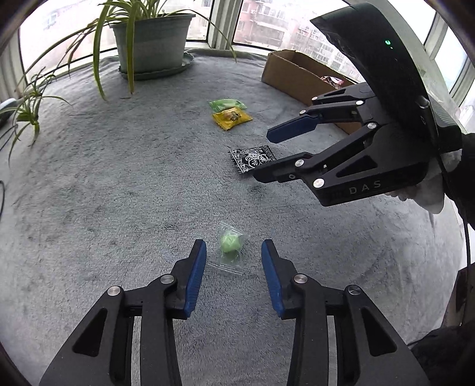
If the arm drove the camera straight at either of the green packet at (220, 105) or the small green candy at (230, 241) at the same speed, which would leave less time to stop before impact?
the small green candy
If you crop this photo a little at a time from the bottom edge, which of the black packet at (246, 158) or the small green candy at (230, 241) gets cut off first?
the small green candy
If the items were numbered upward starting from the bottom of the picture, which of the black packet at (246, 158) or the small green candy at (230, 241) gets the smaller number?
the small green candy
